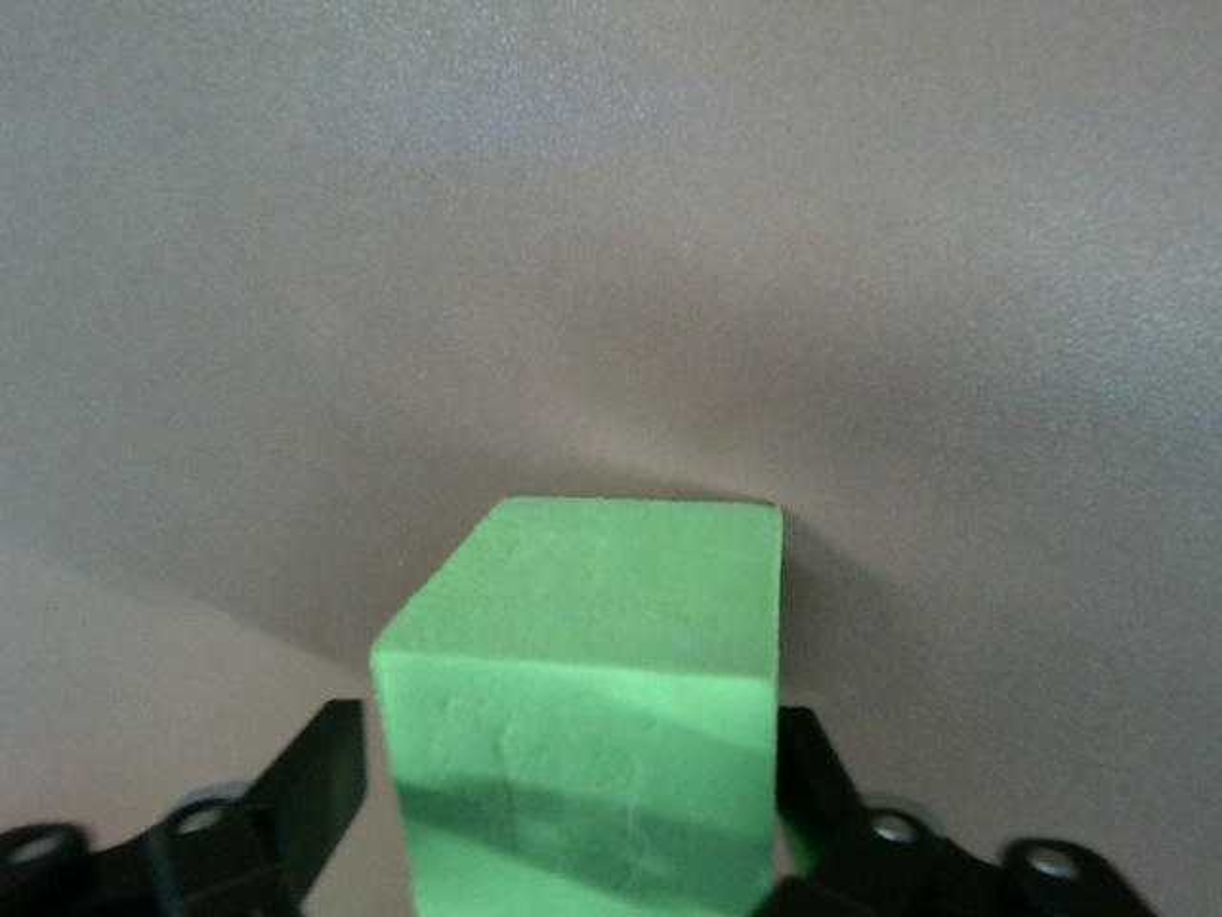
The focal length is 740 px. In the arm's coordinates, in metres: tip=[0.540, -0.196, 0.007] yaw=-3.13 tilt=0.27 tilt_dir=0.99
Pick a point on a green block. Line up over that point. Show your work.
Green block: at (590, 705)
Spot straight below the gripper: (582, 710)
Gap right in the image ≈ 0.016 m
Gap up in the image ≈ 0.046 m
Image right, in the arm's axes = (cos(yaw), sin(yaw)) = (cos(-3.13), sin(-3.13)) = (-1.000, -0.012)
Image up, in the arm's axes = (-sin(yaw), cos(yaw)) = (0.012, -1.000)
Move = gap right × image right + gap up × image up = 0.016 × (-1.000, -0.012) + 0.046 × (0.012, -1.000) = (-0.015, -0.046) m
New position = tip + move = (0.540, -0.196) + (-0.015, -0.046) = (0.525, -0.242) m
Distance to move = √((-0.015)² + (-0.046)²) = 0.048 m
Lined up already (within 0.02 m)? 0.048 ≥ 0.02, so no
